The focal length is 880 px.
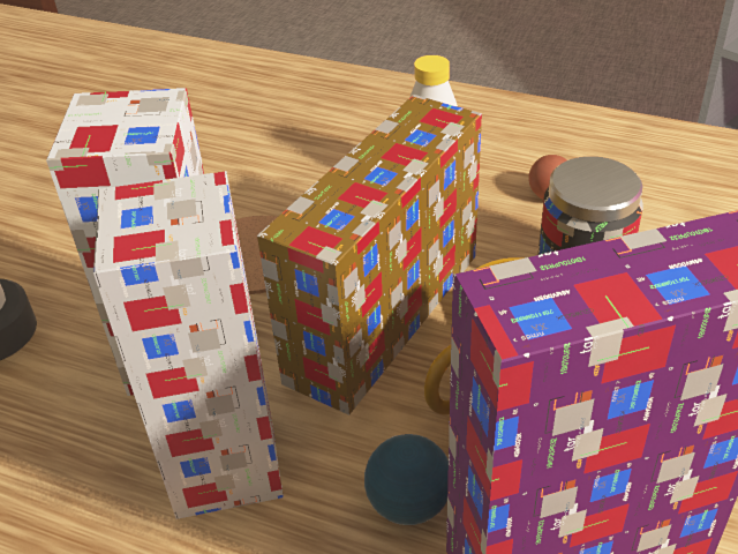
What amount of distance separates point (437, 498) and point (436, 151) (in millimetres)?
244

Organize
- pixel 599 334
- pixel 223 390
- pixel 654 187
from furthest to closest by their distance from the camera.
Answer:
pixel 654 187 > pixel 223 390 > pixel 599 334

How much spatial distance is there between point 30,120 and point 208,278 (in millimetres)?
608

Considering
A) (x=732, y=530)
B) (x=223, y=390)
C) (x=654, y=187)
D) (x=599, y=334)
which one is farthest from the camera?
(x=654, y=187)

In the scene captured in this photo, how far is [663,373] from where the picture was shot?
39.6cm

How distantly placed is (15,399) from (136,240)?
277 mm

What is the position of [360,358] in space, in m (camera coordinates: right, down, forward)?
(-0.006, 0.057, 0.625)

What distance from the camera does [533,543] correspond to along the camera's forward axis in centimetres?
46.1

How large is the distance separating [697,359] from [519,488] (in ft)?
0.34

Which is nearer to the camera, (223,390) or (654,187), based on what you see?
(223,390)

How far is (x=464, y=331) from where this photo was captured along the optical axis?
0.40 meters

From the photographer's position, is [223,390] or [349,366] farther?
[349,366]

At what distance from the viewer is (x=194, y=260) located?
44.8 cm

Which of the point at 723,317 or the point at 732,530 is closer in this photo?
the point at 723,317

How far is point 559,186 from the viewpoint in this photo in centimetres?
67.4

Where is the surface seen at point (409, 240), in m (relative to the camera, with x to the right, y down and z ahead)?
(0.029, -0.026, 0.632)

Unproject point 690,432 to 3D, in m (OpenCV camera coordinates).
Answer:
(0.161, 0.078, 0.435)

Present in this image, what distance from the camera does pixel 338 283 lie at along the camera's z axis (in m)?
0.56

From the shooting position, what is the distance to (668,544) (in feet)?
1.67

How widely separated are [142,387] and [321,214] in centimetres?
16.4

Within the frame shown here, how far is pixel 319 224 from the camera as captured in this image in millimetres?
576

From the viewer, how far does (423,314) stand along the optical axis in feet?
2.31

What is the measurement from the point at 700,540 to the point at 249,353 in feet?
0.95
